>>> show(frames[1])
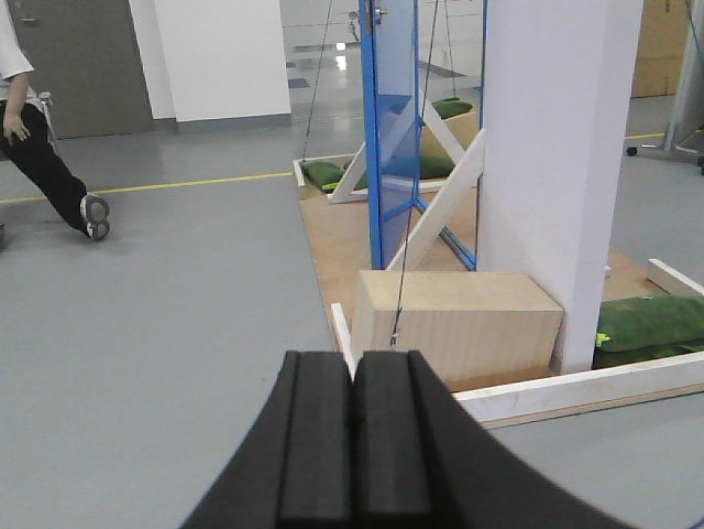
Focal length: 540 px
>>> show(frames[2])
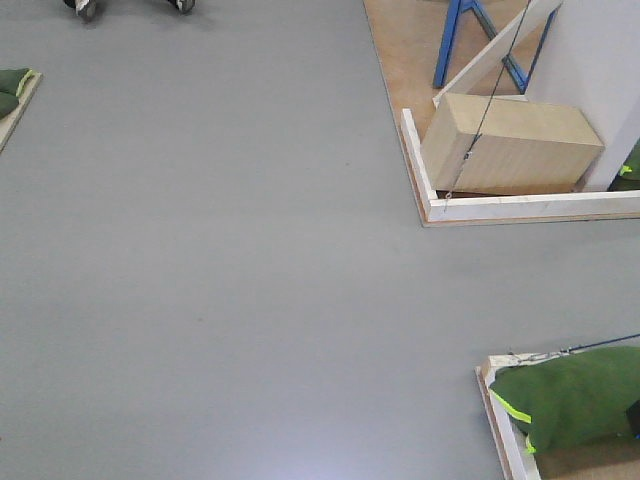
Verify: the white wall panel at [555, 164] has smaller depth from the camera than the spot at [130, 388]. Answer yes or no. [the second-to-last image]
yes

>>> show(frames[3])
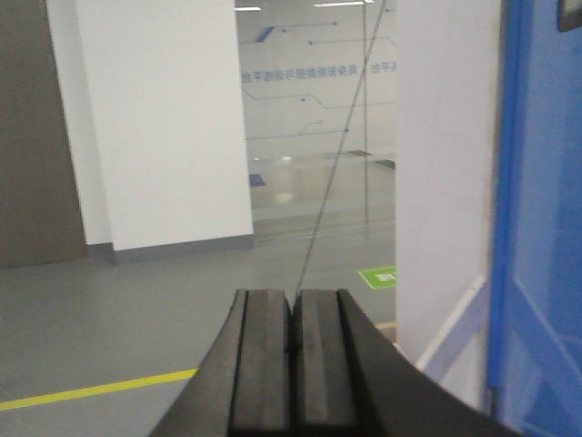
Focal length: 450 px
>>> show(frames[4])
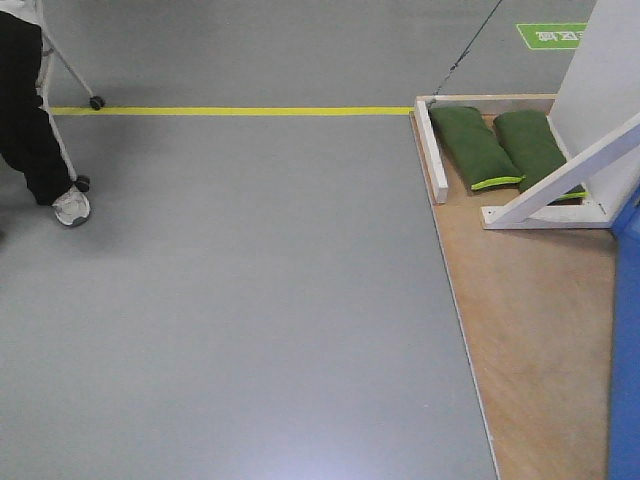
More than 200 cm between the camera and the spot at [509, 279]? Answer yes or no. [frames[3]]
no

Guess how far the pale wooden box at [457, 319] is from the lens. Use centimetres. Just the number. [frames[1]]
136

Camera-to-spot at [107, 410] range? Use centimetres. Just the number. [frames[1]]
156

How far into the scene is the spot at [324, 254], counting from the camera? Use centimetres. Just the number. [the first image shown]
240

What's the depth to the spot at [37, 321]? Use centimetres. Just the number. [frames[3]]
245

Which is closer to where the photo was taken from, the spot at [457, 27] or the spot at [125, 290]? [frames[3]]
spot at [457, 27]

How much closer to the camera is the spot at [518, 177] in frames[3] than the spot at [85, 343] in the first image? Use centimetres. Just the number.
82

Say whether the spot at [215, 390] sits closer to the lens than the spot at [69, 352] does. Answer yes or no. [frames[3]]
yes

